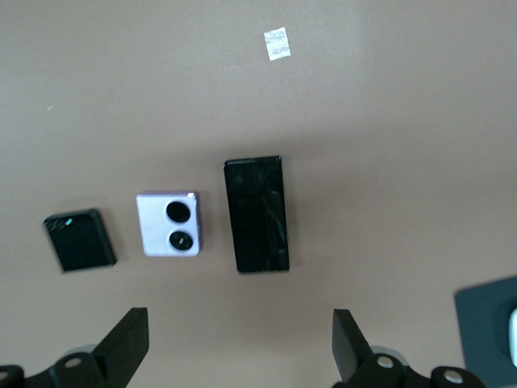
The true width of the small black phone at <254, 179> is 7.0 cm.
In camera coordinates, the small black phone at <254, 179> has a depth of 38.3 cm.
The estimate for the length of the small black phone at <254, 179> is 15.3 cm.
